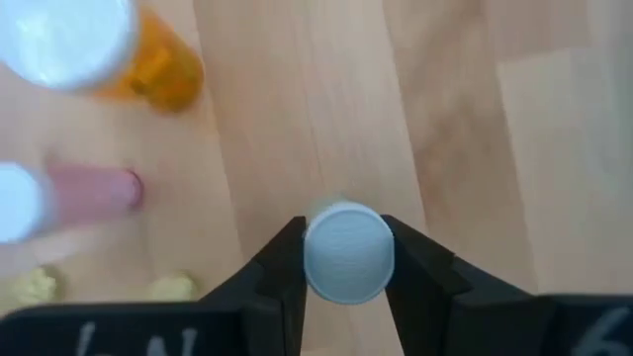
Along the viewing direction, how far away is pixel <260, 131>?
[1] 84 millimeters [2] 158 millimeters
2

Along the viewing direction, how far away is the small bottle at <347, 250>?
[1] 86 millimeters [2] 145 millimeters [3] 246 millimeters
1

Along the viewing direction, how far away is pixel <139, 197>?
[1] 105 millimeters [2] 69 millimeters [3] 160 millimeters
3

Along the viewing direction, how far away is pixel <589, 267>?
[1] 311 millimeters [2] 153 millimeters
2

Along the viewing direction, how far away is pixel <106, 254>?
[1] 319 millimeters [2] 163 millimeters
2

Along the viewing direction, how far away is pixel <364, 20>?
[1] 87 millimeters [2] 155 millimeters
2

